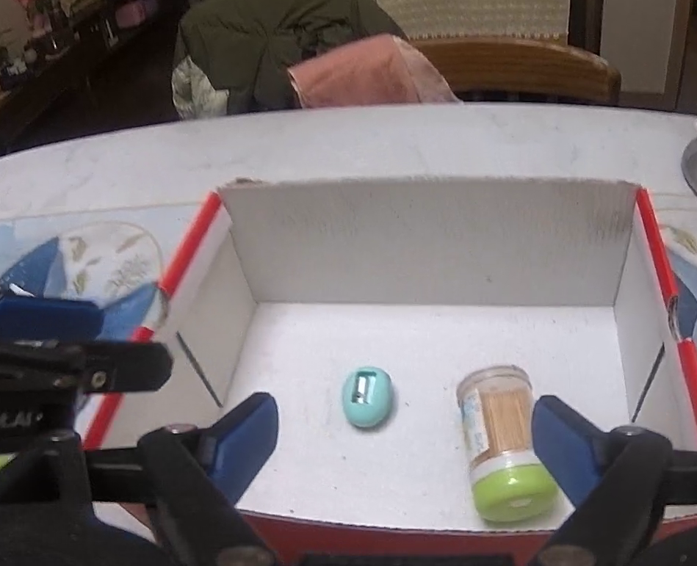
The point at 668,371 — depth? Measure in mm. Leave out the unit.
238
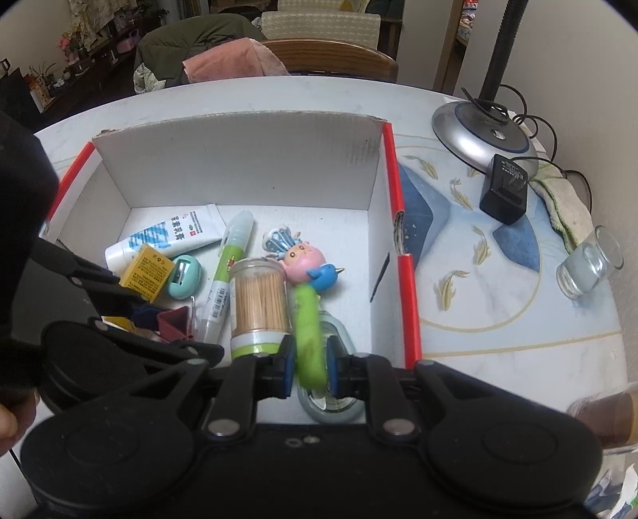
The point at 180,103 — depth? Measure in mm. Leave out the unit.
425
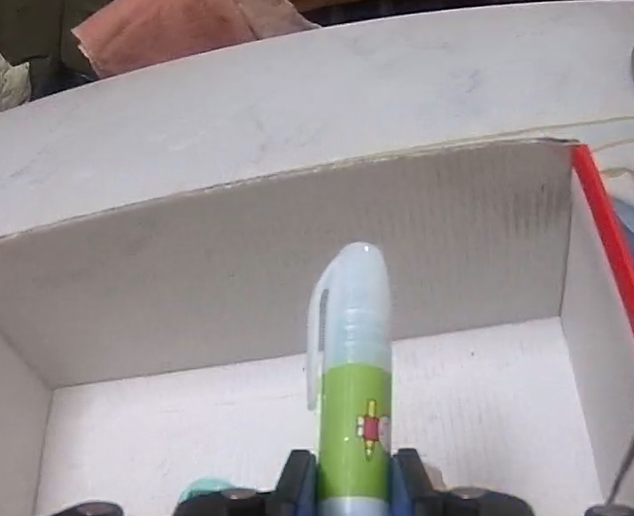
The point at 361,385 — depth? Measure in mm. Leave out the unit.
145
